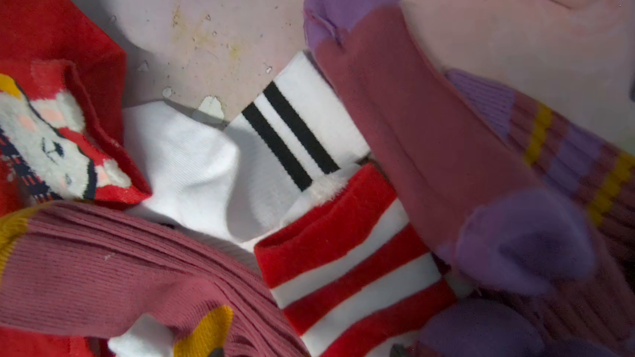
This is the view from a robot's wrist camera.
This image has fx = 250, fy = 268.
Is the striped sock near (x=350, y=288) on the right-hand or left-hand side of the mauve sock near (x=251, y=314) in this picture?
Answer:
Right
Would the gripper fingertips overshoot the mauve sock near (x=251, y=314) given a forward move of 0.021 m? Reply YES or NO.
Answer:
NO
